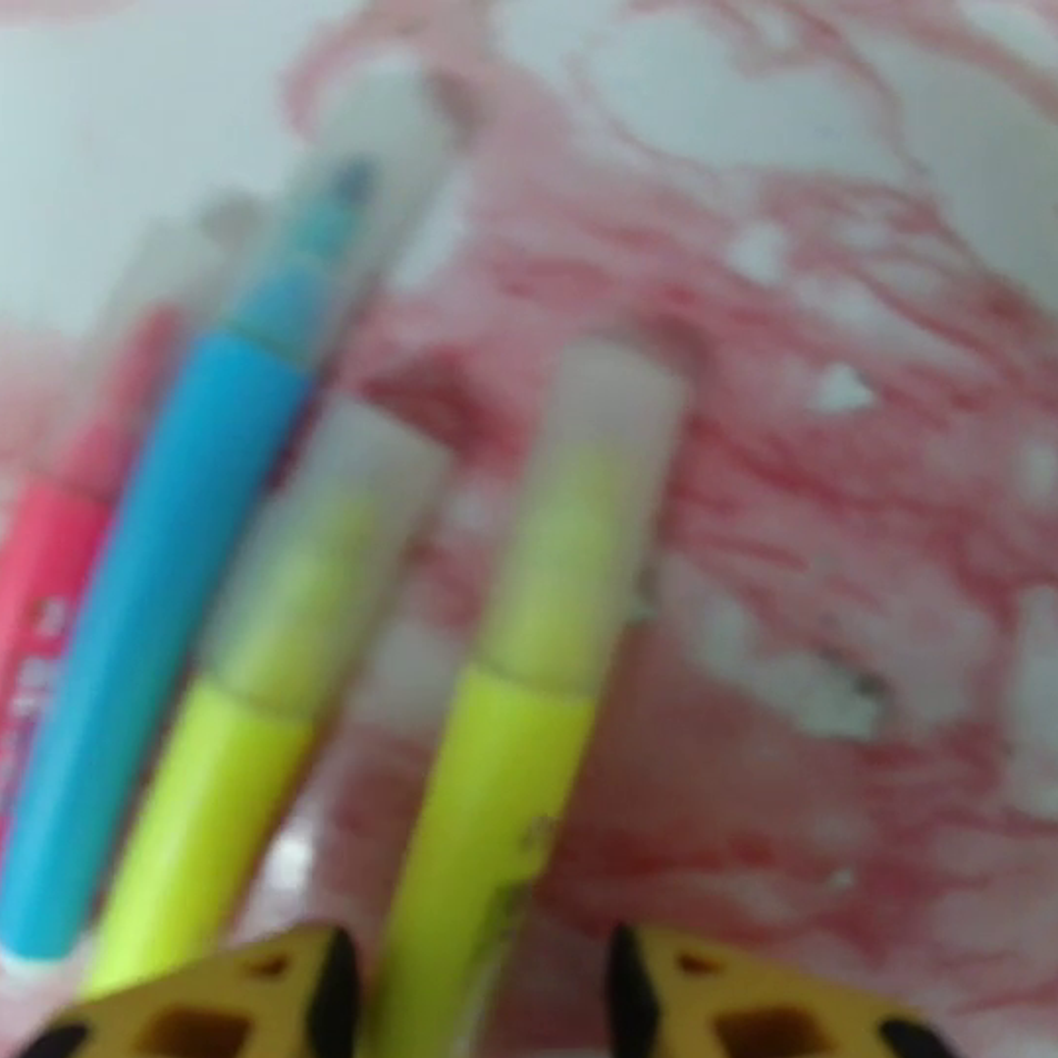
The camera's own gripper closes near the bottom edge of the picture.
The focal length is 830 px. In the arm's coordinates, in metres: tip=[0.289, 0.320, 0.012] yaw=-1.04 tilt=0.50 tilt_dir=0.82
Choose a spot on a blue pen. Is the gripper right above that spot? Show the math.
Blue pen: pixel (371, 175)
Where the gripper would land: (507, 973)
Error right in the picture ≈ -0.017 m
Error up in the picture ≈ 0.099 m
Picture right, in the arm's axes = (cos(yaw), sin(yaw)) = (cos(-1.04), sin(-1.04)) = (0.506, -0.862)
Picture up, in the arm's axes = (-sin(yaw), cos(yaw)) = (0.862, 0.506)
Move = error right × picture right + error up × picture up = -0.017 × (0.506, -0.862) + 0.099 × (0.862, 0.506) = (0.077, 0.065) m
Goal = tip + move = (0.289, 0.320) + (0.077, 0.065) = (0.366, 0.385) m
Distance to move = √(0.077² + 0.065²) = 0.101 m
Lined up (within 0.02 m)? 0.101 ≥ 0.02, so no
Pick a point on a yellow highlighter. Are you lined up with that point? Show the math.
Yellow highlighter: pixel (317, 570)
Where the gripper would land: (507, 973)
Error right in the picture ≈ -0.020 m
Error up in the picture ≈ 0.049 m
Picture right, in the arm's axes = (cos(yaw), sin(yaw)) = (cos(-1.04), sin(-1.04)) = (0.506, -0.862)
Picture up, in the arm's axes = (-sin(yaw), cos(yaw)) = (0.862, 0.506)
Move = error right × picture right + error up × picture up = -0.020 × (0.506, -0.862) + 0.049 × (0.862, 0.506) = (0.032, 0.042) m
Goal = tip + move = (0.289, 0.320) + (0.032, 0.042) = (0.321, 0.362) m
Distance to move = √(0.032² + 0.042²) = 0.053 m
Lined up (within 0.02 m)? 0.053 ≥ 0.02, so no
